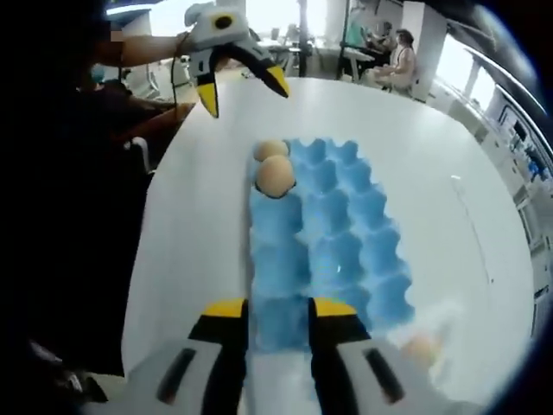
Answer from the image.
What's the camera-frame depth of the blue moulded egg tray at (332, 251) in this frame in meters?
0.157m
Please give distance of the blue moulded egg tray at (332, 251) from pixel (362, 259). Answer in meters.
0.029m
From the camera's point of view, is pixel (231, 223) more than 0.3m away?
no
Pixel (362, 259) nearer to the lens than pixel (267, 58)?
yes
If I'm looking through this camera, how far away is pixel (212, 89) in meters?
0.169m
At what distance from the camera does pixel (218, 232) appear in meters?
0.195m
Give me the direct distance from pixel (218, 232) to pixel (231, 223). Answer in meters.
0.018m
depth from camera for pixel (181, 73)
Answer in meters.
2.564m
